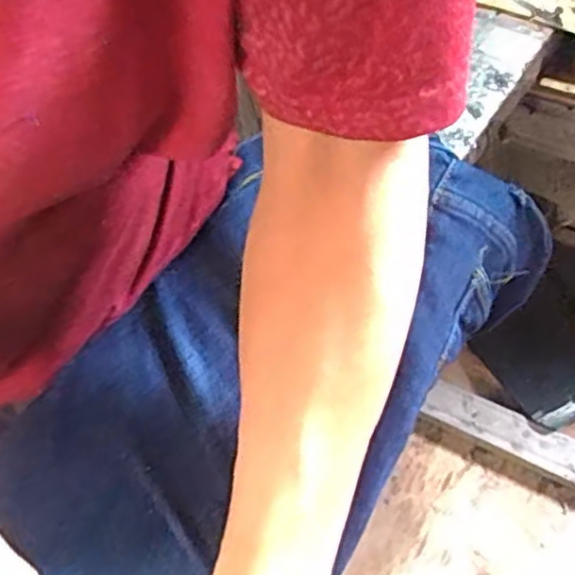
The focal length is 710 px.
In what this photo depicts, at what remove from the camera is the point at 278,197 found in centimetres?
31.5

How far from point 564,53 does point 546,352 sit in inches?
31.19

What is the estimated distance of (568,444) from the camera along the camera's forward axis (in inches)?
45.63

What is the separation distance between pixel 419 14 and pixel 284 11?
0.152 feet

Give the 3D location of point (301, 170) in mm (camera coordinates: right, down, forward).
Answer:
(7, -50, 302)

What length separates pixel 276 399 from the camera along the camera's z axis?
32.5cm

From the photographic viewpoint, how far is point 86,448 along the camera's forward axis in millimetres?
433

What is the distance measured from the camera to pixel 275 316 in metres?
0.324

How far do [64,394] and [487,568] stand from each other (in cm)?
89.4

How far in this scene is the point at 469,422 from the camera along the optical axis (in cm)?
122.9

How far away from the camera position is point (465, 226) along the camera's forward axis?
0.392 metres

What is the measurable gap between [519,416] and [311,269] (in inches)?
39.62

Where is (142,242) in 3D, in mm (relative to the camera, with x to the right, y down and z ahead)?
(-84, -28, 446)

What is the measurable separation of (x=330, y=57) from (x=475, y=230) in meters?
0.176

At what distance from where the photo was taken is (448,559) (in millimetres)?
1145

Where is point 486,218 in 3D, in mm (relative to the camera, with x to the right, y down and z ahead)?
(114, -40, 395)

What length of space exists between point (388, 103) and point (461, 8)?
44 mm

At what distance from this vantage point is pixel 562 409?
3.892 ft
